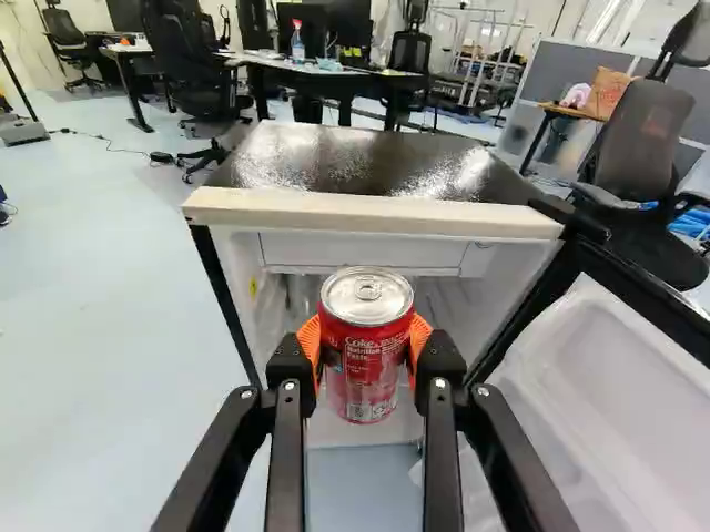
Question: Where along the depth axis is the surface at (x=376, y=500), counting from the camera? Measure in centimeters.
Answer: 72.4 cm

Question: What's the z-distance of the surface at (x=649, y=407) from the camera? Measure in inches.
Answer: 10.4 in

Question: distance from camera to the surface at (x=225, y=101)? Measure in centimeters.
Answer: 182.6 cm

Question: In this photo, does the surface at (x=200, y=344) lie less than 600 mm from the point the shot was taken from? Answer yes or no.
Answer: no

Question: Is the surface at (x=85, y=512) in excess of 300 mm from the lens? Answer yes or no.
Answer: yes

